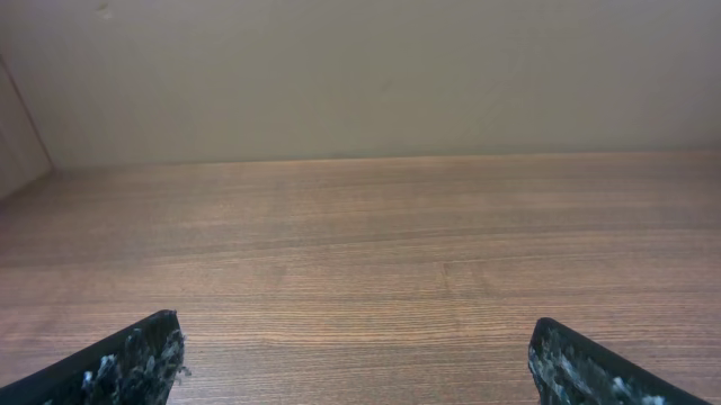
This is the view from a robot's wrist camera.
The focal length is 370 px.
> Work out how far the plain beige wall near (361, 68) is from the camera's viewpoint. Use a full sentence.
From the viewpoint of this photo, the plain beige wall near (361, 68) is 0.570 meters away.
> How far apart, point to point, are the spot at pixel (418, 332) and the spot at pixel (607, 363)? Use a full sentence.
The spot at pixel (418, 332) and the spot at pixel (607, 363) sit about 0.248 meters from each other.
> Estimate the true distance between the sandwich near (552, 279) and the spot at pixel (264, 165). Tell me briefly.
No sandwich in view, so I can't say.
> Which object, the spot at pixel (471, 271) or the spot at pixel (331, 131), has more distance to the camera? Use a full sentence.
From the camera's viewpoint, the farther of the spot at pixel (471, 271) and the spot at pixel (331, 131) is the spot at pixel (331, 131).
